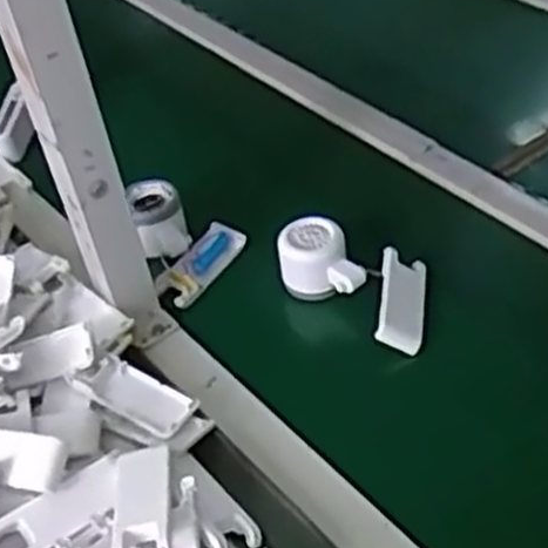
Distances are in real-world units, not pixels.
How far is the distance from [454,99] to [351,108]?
16.5 centimetres

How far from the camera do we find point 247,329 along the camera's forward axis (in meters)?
0.829

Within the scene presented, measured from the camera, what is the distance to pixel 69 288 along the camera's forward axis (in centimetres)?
81.5

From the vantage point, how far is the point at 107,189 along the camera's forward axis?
0.725 meters

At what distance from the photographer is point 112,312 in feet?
2.546

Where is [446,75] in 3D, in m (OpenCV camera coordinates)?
(0.216, -0.247, 1.146)

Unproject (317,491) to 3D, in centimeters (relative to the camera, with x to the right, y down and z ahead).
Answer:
(3.1, 15.4, 64.7)

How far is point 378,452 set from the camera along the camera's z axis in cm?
81.8

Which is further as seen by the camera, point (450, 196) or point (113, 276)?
point (450, 196)

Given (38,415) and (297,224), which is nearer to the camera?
(38,415)

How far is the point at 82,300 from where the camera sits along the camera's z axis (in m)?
0.808

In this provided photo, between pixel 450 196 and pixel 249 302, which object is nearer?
pixel 249 302

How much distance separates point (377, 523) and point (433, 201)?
0.394 m

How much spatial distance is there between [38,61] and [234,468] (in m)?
0.316

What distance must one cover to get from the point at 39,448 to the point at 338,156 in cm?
49.6

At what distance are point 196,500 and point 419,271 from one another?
0.295 metres

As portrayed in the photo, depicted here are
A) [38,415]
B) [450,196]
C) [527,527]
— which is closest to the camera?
[38,415]

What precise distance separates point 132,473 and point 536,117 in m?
0.700

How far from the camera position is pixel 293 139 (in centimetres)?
103.7

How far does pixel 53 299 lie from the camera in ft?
2.601

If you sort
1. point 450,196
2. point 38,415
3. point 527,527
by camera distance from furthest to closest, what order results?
1. point 450,196
2. point 527,527
3. point 38,415

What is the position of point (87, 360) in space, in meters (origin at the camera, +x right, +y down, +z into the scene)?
(-0.145, 0.068, 0.725)

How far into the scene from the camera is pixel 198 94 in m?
1.117
